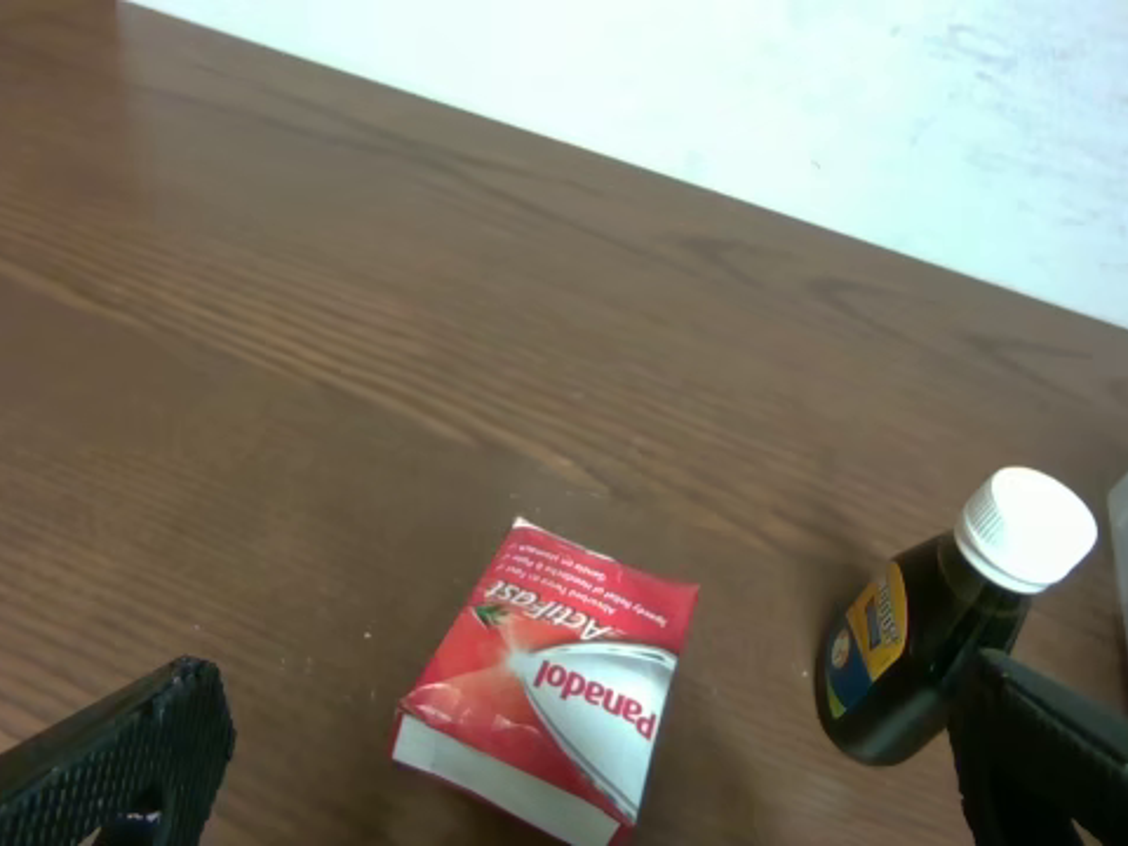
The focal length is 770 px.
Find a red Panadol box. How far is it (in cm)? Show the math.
Location: (532, 713)
Endpoints: (443, 643), (661, 725)
Apparent size = sqrt((661 - 443)**2 + (725 - 643)**2) = 233 px
Real size ~ 6.8 cm
Distance = focal length * real size / apparent size = 770 * 6.8 / 233 = 22.5 cm
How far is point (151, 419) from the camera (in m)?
0.308
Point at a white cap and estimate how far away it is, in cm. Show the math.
Location: (1028, 532)
Endpoints: (981, 487), (1066, 571)
Apparent size = sqrt((1066 - 981)**2 + (571 - 487)**2) = 120 px
Real size ~ 3.0 cm
Distance = focal length * real size / apparent size = 770 * 3.0 / 120 = 19.2 cm
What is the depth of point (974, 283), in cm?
57.7
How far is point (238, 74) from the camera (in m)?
0.572
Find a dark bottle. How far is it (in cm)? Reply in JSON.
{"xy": [938, 609], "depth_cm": 22.3}
